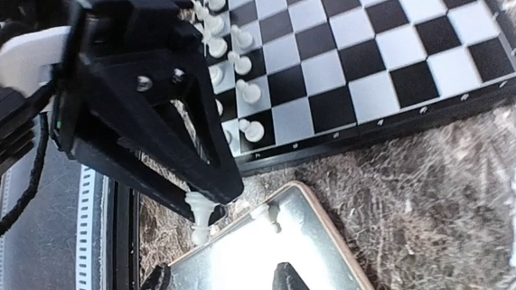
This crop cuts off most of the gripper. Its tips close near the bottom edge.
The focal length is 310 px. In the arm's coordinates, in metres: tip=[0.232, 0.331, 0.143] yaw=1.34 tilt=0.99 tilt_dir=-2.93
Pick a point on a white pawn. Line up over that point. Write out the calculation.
White pawn: at (251, 92)
Where the gripper would land: (327, 256)
Error right in the image ~ -0.044 m
Error up in the image ~ 0.132 m
Image right, in the arm's axes = (cos(yaw), sin(yaw)) = (cos(1.34), sin(1.34)) = (0.229, 0.973)
Image up, in the arm's axes = (-sin(yaw), cos(yaw)) = (-0.973, 0.229)
Move = error right * image right + error up * image up = -0.044 * (0.229, 0.973) + 0.132 * (-0.973, 0.229) = (-0.139, -0.013) m
Goal = tip + move = (0.232, 0.331) + (-0.139, -0.013) = (0.093, 0.318) m
Distance to move = sqrt((-0.139)**2 + (-0.013)**2) = 0.140 m
Lined up to begin with (within 0.02 m)? 0.140 >= 0.02, so no
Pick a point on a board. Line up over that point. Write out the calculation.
Board: at (379, 44)
Where the gripper would land: (327, 256)
Error right in the image ~ 0.066 m
Error up in the image ~ 0.145 m
Image right, in the arm's axes = (cos(yaw), sin(yaw)) = (cos(1.34), sin(1.34)) = (0.229, 0.973)
Image up, in the arm's axes = (-sin(yaw), cos(yaw)) = (-0.973, 0.229)
Move = error right * image right + error up * image up = 0.066 * (0.229, 0.973) + 0.145 * (-0.973, 0.229) = (-0.126, 0.097) m
Goal = tip + move = (0.232, 0.331) + (-0.126, 0.097) = (0.106, 0.428) m
Distance to move = sqrt((-0.126)**2 + 0.097**2) = 0.159 m
Lined up to begin with (within 0.02 m)? 0.159 >= 0.02, so no
